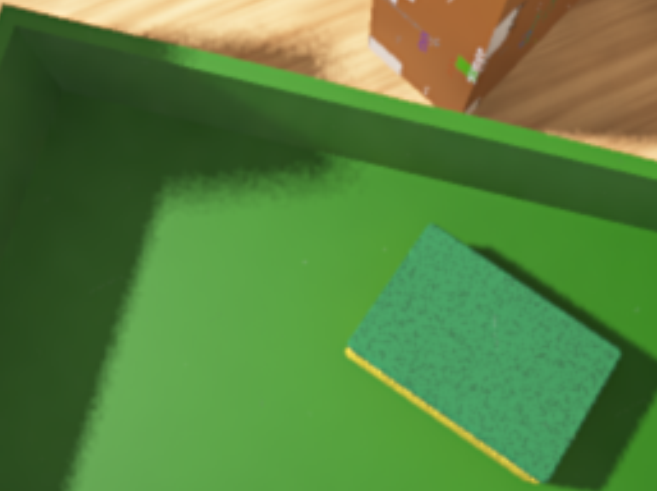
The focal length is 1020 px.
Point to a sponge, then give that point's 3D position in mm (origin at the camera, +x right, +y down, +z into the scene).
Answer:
[484, 354], at (61, 42, 399)

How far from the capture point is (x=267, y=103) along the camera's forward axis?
1.314ft

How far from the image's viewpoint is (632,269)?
43.8 cm

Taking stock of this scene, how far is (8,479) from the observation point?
0.42 metres

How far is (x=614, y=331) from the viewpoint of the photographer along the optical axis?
43.4cm

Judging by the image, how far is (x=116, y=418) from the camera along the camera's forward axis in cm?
42.8

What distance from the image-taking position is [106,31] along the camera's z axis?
383 millimetres

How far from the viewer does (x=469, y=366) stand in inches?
15.66
